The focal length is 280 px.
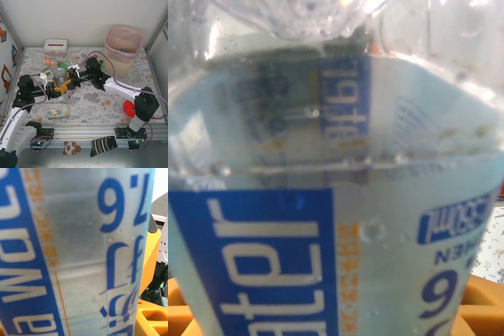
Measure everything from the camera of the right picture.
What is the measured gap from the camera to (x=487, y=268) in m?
0.43

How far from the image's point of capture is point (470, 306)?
61 millimetres

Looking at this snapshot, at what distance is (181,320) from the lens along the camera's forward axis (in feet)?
0.19

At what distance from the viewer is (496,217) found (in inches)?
20.08

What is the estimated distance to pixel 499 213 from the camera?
51.9 cm

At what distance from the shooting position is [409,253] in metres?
0.04

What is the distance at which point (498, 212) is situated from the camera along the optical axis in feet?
1.71

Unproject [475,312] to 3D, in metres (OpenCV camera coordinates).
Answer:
(0.030, 0.031, 0.060)

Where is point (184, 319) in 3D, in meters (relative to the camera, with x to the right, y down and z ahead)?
(-0.033, 0.033, 0.058)

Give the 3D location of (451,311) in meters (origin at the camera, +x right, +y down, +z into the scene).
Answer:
(0.022, 0.028, 0.054)

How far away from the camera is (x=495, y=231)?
19.05 inches

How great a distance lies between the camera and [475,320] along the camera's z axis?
0.06m
